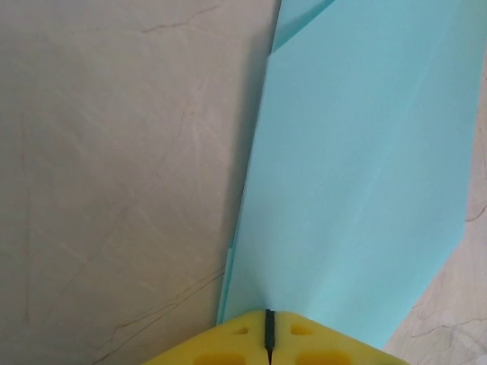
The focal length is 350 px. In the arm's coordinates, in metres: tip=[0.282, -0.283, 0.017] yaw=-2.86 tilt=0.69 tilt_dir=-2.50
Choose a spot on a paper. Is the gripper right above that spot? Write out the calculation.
Paper: pixel (371, 161)
Where the gripper would land: (263, 328)
Error right in the image ≈ 0.039 m
Error up in the image ≈ 0.042 m
Image right, in the arm's axes = (cos(yaw), sin(yaw)) = (cos(-2.86), sin(-2.86)) = (-0.961, -0.278)
Image up, in the arm's axes = (-sin(yaw), cos(yaw)) = (0.278, -0.961)
Move = error right × image right + error up × image up = 0.039 × (-0.961, -0.278) + 0.042 × (0.278, -0.961) = (-0.026, -0.051) m
New position = tip + move = (0.282, -0.283) + (-0.026, -0.051) = (0.256, -0.334) m
Length of the move = √((-0.026)² + (-0.051)²) = 0.057 m
Lined up (within 0.02 m)? 0.057 ≥ 0.02, so no
